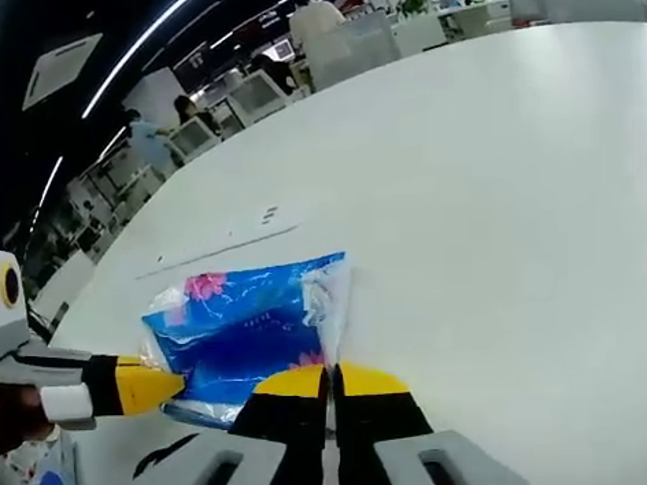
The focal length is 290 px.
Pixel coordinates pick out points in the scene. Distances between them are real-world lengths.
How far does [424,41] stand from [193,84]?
3.548 metres

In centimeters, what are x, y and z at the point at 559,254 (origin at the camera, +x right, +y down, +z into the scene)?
(11.5, 0.7, 10.6)

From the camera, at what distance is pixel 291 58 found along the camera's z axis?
267.5cm

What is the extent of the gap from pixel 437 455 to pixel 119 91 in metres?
6.270

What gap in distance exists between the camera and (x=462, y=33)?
7.074 ft

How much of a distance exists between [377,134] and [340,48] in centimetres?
114.0

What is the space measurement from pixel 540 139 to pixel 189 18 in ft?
18.380

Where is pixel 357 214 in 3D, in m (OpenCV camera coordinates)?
(0.025, -0.021, 0.212)

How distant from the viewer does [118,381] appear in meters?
0.118

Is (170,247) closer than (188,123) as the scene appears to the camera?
Yes

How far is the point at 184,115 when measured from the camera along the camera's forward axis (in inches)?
100.14

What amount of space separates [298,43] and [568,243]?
2.673 m

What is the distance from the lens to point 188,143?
2634 mm

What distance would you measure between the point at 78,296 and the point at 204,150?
2441 millimetres

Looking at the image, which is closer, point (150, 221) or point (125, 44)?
point (150, 221)

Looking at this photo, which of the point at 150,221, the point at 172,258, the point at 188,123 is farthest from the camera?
the point at 188,123

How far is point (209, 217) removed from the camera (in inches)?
14.67

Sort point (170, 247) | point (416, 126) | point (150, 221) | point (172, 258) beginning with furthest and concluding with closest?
point (150, 221) → point (170, 247) → point (172, 258) → point (416, 126)

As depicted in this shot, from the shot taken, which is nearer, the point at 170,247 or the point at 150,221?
the point at 170,247

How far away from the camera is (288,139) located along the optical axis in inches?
18.26

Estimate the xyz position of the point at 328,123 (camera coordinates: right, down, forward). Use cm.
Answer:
(0.7, -18.1, 41.7)

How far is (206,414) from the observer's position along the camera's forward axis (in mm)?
136

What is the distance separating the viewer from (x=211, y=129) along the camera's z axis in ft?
8.425
